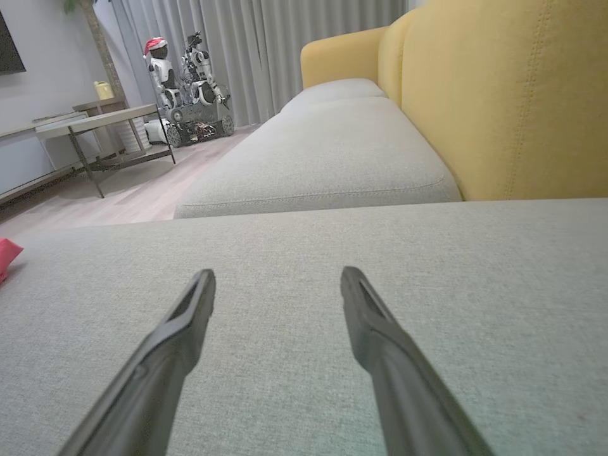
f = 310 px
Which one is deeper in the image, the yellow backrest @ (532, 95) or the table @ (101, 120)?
table
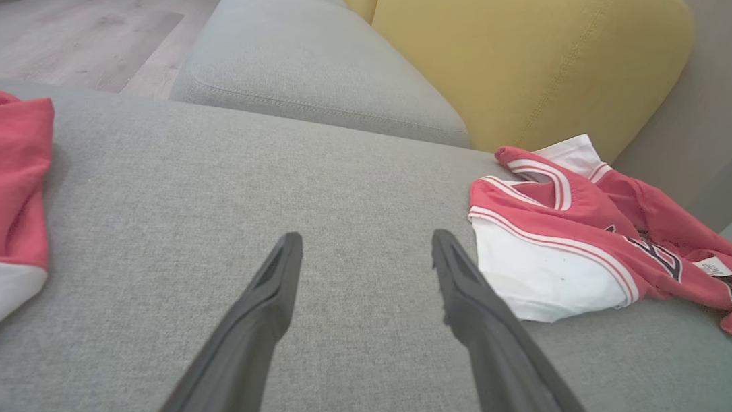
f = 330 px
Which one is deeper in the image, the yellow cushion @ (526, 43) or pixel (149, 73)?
pixel (149, 73)
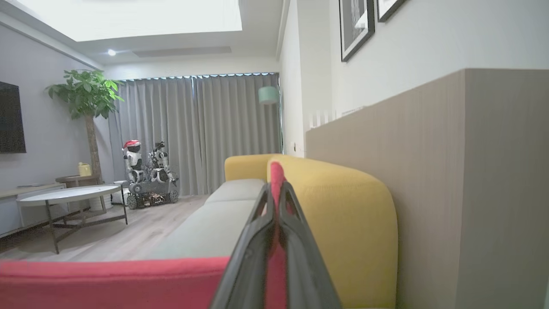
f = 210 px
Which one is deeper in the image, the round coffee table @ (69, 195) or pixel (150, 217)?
pixel (150, 217)
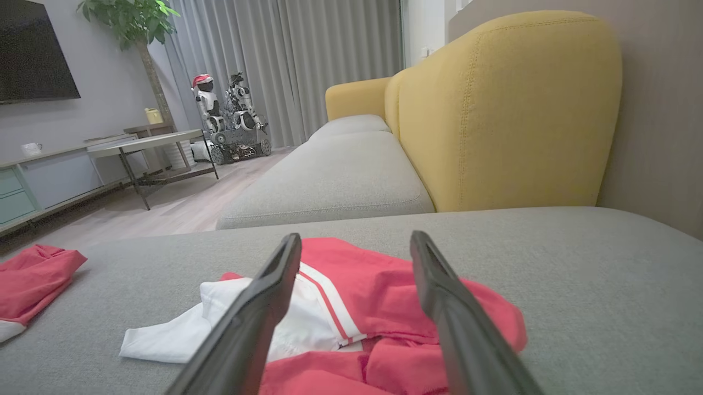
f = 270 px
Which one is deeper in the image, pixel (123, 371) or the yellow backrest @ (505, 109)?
yellow backrest @ (505, 109)
